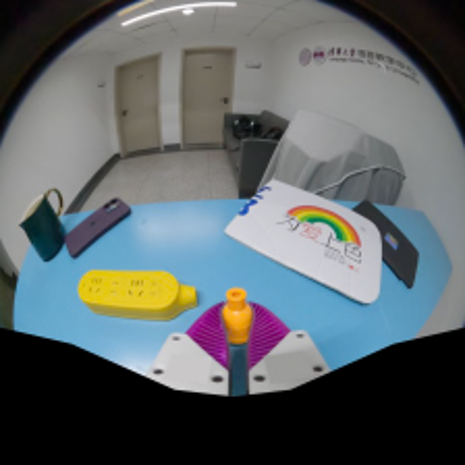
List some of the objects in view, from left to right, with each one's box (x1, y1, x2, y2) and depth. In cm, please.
1. purple smartphone: [64, 197, 131, 257], 31.0 cm
2. yellow power strip: [79, 270, 197, 320], 17.9 cm
3. white rainbow box: [224, 181, 382, 303], 28.9 cm
4. gray sofa: [224, 110, 289, 197], 149.3 cm
5. black bag: [232, 116, 253, 139], 216.2 cm
6. gray fabric cover: [259, 112, 405, 206], 63.0 cm
7. black bag: [262, 127, 284, 141], 180.2 cm

